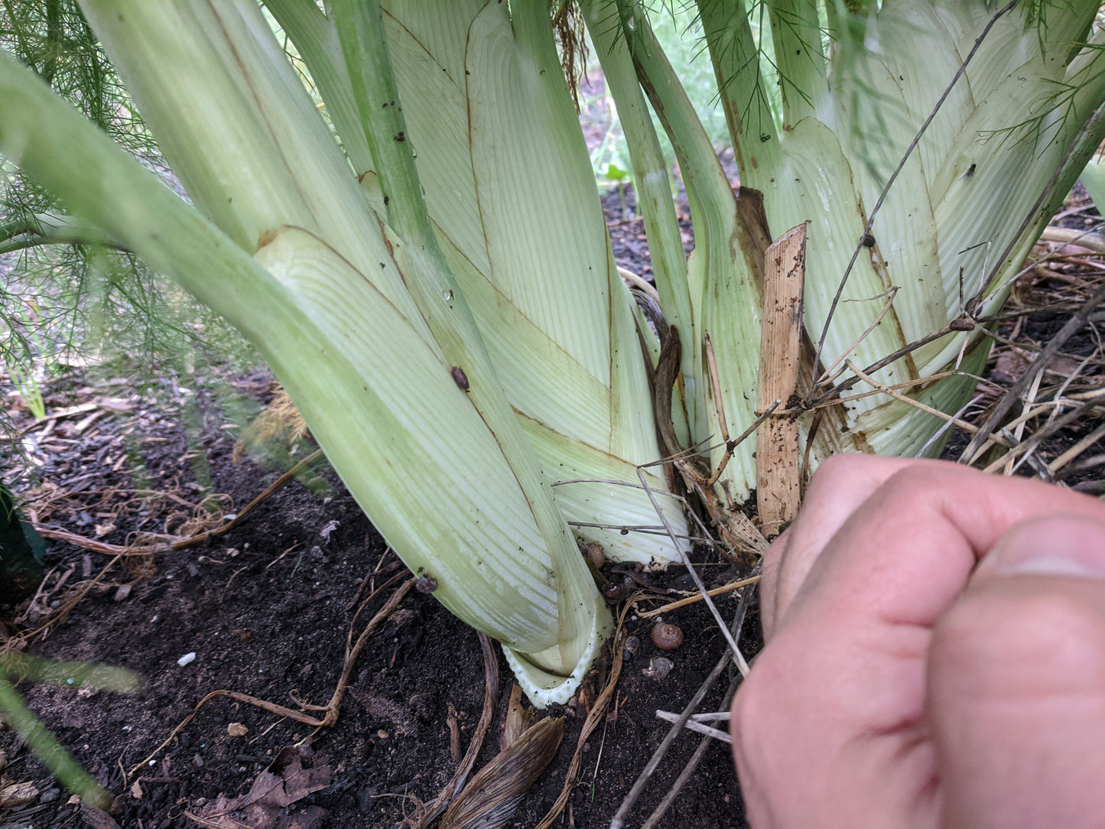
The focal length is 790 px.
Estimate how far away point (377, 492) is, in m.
0.161
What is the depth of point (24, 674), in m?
0.243
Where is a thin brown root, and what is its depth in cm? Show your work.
Pixel: (181, 541)
Opposite edges: (44, 538), (320, 456)
Size in pixels = √((320 - 44)² + (538 - 456)²) = 288 px
Real size ≈ 10.5 cm
Distance = focal length × real size / size in pixels = 790 × 10.5 / 288 = 28.8 cm
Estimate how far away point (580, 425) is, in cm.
22.8
